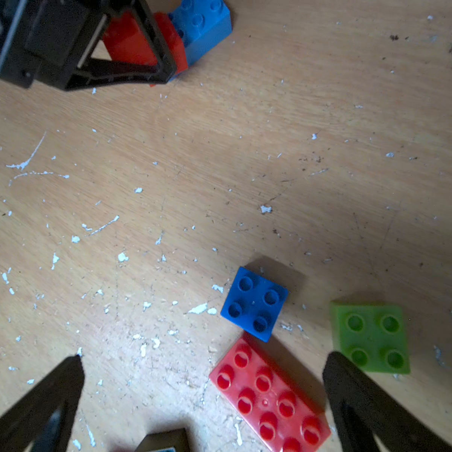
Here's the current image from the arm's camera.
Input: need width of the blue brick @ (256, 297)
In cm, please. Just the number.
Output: 3.1
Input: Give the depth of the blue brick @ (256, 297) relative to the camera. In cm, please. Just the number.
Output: 15.4
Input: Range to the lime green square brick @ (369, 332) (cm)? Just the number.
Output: 13.4
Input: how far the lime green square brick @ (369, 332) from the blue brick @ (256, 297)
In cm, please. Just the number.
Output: 6.0
